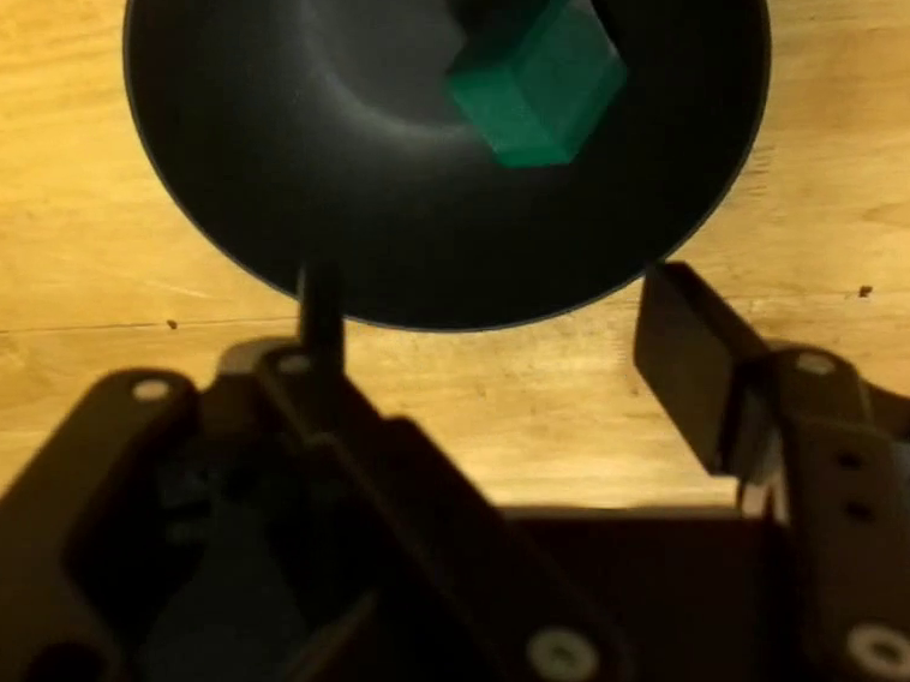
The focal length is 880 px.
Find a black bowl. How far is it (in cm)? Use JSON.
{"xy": [243, 138], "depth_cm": 29.7}
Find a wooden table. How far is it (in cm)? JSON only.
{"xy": [531, 413], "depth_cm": 39.9}
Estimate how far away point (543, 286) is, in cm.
27.7
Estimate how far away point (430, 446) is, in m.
0.099
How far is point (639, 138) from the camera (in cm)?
26.9
